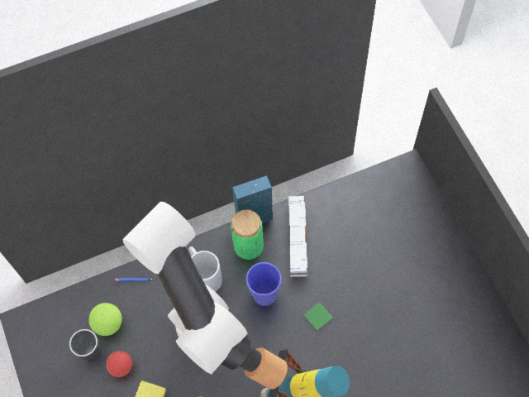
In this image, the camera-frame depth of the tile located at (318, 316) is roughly 2.07 m.
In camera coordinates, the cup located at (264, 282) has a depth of 2.10 m.
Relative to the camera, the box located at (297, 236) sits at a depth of 2.13 m.
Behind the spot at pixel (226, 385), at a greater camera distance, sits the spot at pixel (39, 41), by 1.19 m.
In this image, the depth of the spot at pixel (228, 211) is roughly 2.87 m.
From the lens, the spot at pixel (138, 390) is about 1.98 m away.
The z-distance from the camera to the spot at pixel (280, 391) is 1.79 m.
